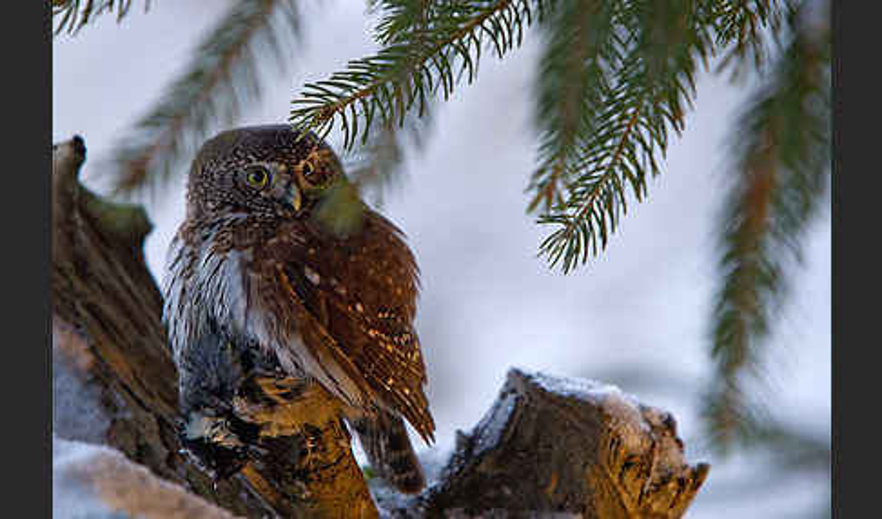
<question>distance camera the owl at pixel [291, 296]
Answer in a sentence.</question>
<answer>I'd estimate 0.488 m.</answer>
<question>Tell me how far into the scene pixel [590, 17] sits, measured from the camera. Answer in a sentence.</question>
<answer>That's 0.369 m.</answer>
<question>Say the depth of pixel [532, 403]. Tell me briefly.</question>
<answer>Depth: 0.568 m.</answer>
